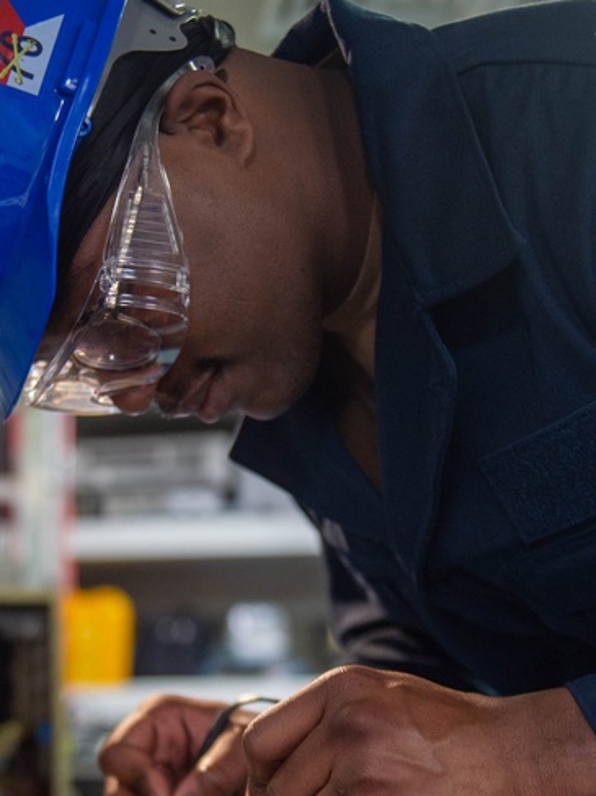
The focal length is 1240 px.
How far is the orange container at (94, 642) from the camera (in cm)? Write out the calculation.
Edges: (98, 586), (98, 685)
Physical size ≈ 25.3 cm
Apparent size = 685 − 586 = 99 px
Depth = focal length × physical size ÷ apparent size = 1240 × 25.3 ÷ 99 = 316.9 cm
